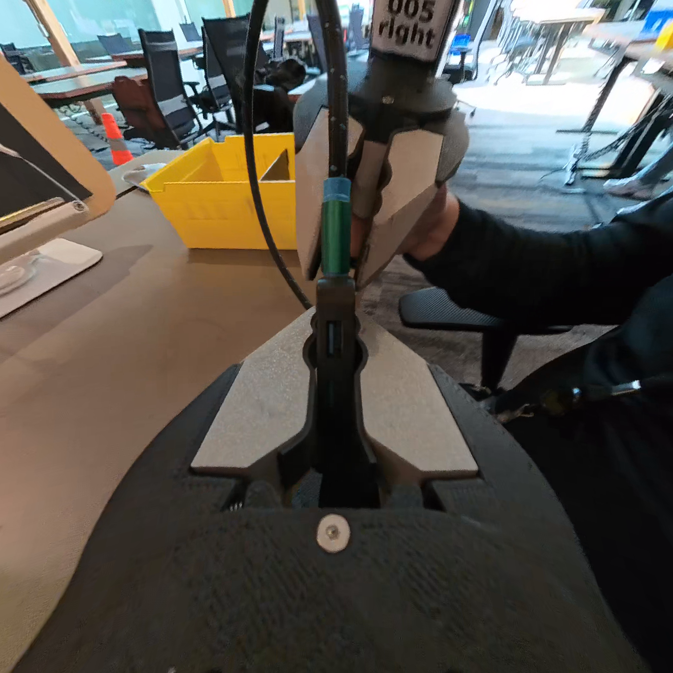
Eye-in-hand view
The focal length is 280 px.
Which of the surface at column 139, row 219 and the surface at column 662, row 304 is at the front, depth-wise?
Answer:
the surface at column 662, row 304
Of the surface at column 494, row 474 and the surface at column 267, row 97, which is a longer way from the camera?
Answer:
the surface at column 267, row 97
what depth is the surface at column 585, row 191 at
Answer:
approx. 2119 mm
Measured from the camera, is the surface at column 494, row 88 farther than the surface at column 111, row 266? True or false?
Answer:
true
